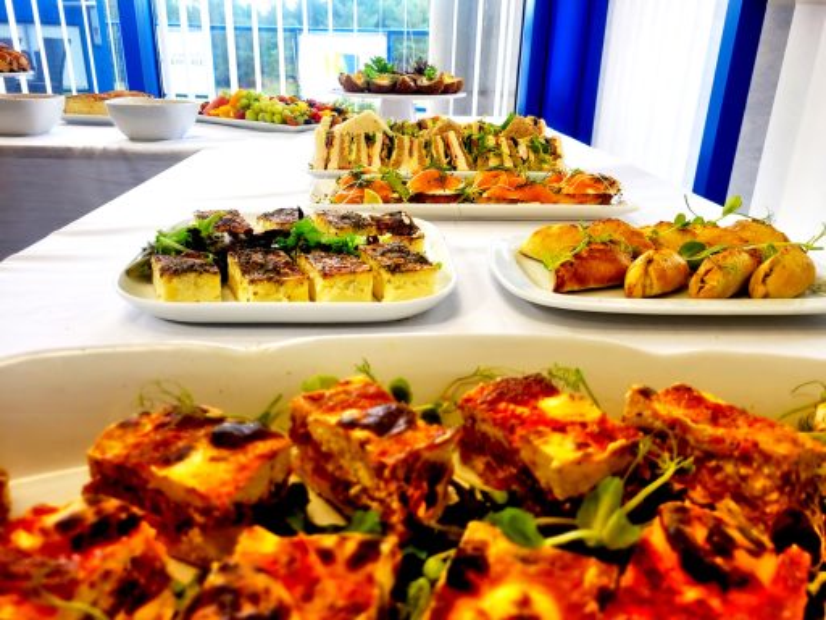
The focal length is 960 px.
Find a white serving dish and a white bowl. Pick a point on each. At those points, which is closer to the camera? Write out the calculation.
White serving dish: pixel (297, 309), depth ≈ 112.0 cm
White bowl: pixel (152, 117), depth ≈ 215.5 cm
Depths: 112.0 < 215.5
Answer: white serving dish
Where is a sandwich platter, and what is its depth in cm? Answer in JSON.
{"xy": [478, 209], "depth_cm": 152.4}
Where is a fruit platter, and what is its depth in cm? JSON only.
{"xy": [266, 112], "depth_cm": 246.3}
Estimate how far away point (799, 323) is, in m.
1.179
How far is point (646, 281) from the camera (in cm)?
119.7
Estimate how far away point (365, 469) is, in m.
0.896
